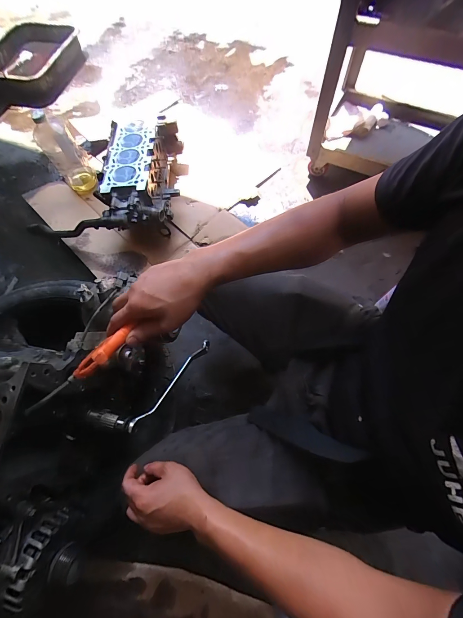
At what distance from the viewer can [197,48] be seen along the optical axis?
1590 millimetres

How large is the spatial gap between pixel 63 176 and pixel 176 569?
1.287 m

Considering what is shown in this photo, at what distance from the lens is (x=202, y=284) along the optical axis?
35.2cm

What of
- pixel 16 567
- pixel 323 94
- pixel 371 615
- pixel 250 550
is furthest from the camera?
pixel 323 94

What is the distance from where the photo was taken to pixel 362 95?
3.657 feet

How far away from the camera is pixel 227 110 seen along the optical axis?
1314 mm

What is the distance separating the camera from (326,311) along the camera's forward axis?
0.504m

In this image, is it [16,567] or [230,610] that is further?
[230,610]

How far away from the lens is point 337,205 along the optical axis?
38.9 cm

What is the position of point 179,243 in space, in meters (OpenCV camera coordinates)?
(-0.181, -0.230, 0.985)

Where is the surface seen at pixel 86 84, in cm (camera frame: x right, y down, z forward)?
(-77.0, -119.0, 149.7)

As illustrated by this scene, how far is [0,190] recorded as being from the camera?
1.139 metres

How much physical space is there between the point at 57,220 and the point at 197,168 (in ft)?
1.911

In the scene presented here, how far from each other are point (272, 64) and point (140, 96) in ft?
2.357

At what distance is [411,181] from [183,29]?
2.029 m

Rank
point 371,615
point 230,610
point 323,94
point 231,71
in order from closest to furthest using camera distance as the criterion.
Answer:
point 371,615, point 230,610, point 323,94, point 231,71

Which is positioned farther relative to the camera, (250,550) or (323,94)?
(323,94)

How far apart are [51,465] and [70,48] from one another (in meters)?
1.906

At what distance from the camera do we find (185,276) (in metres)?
0.345

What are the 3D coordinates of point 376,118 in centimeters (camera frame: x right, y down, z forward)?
(54.8, -71.5, 106.4)

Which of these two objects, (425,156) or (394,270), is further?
(394,270)

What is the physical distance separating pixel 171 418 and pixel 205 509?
1.027 feet

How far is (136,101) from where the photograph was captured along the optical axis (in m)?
1.369
